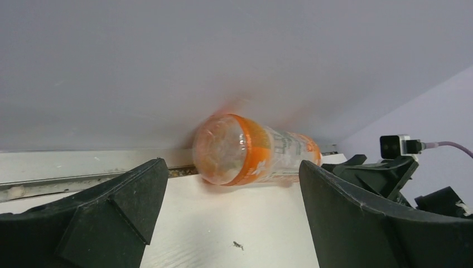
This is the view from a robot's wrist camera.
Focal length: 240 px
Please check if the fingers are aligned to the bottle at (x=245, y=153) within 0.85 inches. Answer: No.
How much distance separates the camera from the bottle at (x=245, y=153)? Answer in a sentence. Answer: The depth of the bottle at (x=245, y=153) is 7.8 inches.
